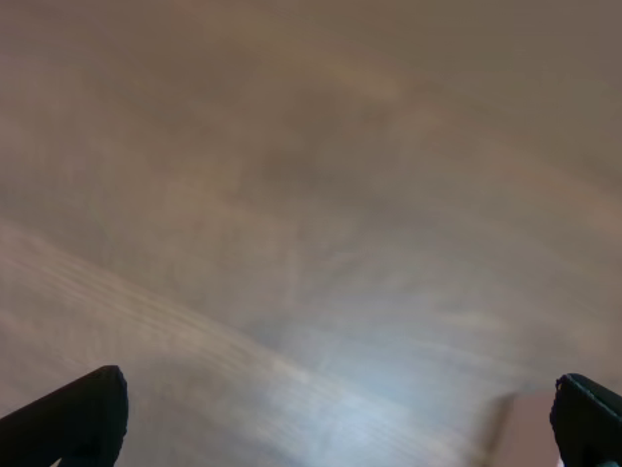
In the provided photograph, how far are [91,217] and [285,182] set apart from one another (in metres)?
0.190

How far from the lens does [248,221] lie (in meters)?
0.446

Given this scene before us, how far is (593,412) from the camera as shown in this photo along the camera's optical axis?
0.077 meters

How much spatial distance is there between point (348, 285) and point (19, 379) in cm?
28.8

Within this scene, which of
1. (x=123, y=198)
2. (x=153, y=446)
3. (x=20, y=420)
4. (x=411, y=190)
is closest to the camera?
(x=20, y=420)

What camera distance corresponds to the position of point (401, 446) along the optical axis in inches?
14.85

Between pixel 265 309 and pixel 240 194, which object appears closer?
pixel 265 309

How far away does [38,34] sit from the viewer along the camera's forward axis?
0.504 m

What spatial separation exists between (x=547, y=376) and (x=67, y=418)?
1.486 ft

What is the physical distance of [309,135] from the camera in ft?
1.626

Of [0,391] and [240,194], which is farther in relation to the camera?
[240,194]

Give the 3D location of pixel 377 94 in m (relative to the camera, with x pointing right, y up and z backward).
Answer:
(0.083, 0.172, -0.533)

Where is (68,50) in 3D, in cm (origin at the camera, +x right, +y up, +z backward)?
(-26.7, 20.3, -50.0)

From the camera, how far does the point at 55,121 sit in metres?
0.464

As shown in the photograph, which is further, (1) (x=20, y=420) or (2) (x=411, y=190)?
(2) (x=411, y=190)

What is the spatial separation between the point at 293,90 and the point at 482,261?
29.3 cm

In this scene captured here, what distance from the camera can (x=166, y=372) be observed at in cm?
38.1

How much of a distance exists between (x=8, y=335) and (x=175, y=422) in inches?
6.22

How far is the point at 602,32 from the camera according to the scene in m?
0.389

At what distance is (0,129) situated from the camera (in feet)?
1.486

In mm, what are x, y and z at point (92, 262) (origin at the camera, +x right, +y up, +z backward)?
(-198, -27, -411)

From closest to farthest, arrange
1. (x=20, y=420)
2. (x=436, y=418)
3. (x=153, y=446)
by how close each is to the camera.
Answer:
1. (x=20, y=420)
2. (x=153, y=446)
3. (x=436, y=418)

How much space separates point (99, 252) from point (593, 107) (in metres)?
0.534
